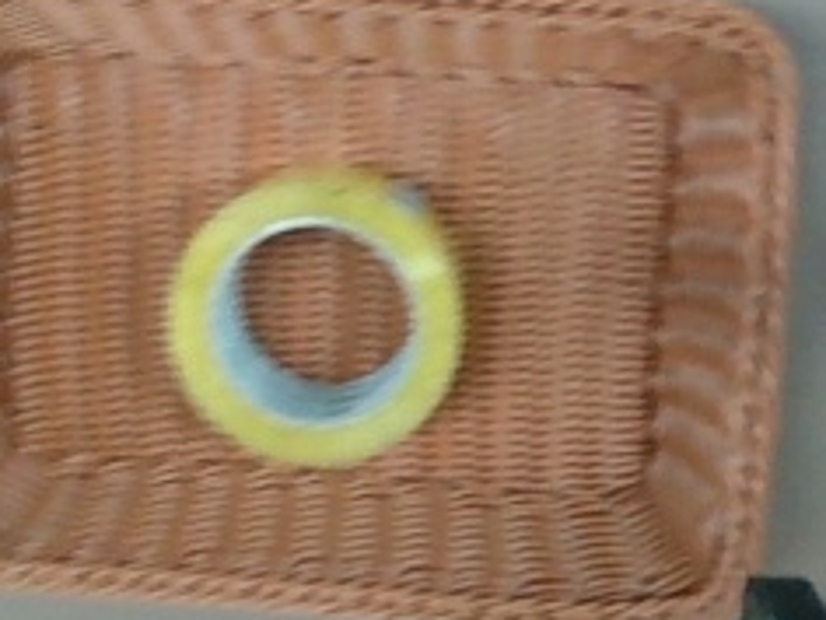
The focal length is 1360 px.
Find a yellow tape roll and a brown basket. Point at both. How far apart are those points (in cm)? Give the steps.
Yellow tape roll: pixel (292, 418), depth ≈ 53.1 cm
Brown basket: pixel (75, 106), depth ≈ 56.3 cm
Offset in the image plane ≈ 15.4 cm
Depth offset = 56.3 − 53.1 = 3.2 cm
Straight-line distance = √(offset in the image plane² + depth offset²) = √(15.4² + 3.2²) = 15.7 cm
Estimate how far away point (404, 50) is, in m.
0.536
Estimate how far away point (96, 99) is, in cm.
56.3
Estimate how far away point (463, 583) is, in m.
0.532
